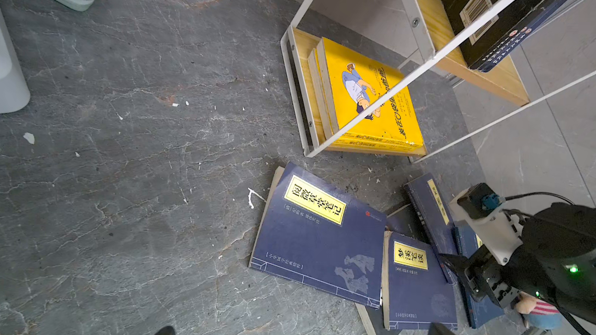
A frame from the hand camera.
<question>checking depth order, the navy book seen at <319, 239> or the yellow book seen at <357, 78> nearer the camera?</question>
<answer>Going with the navy book.</answer>
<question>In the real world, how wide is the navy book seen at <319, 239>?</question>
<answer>Around 12.9 centimetres, I'd say.</answer>
